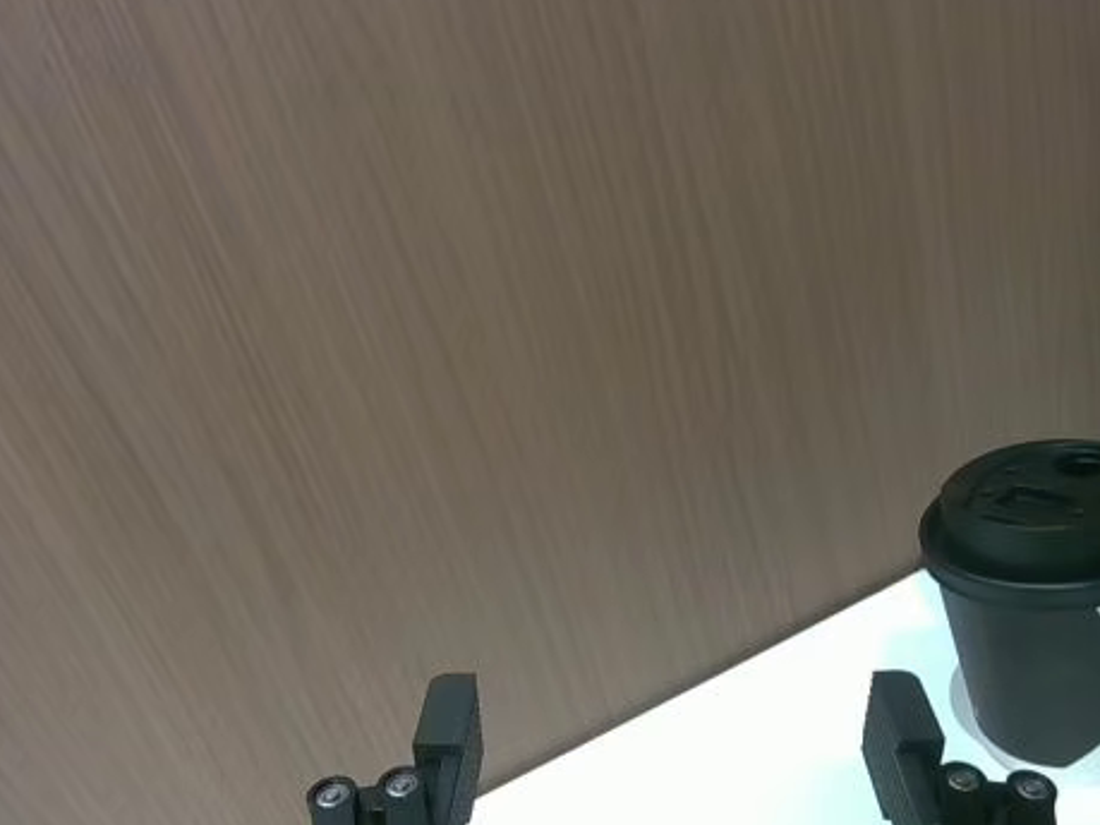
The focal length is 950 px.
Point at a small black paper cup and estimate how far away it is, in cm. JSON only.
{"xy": [1060, 543], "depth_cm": 29.4}
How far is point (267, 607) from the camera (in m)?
0.362
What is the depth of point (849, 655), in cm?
44.7
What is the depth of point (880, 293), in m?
0.437
